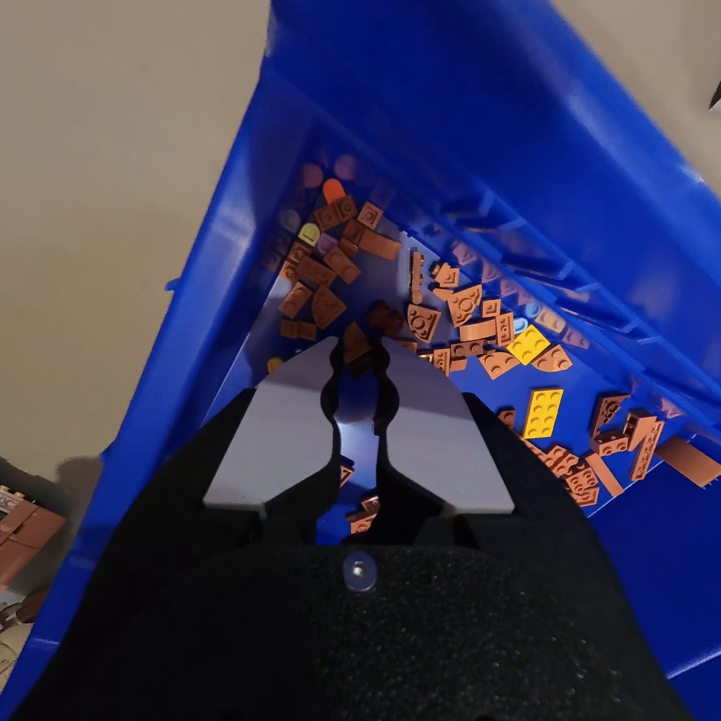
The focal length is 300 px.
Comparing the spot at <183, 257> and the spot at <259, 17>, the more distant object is the spot at <183, 257>.
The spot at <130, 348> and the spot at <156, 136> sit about 9.2 cm from each other.
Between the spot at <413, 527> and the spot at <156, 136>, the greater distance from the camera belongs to the spot at <156, 136>.
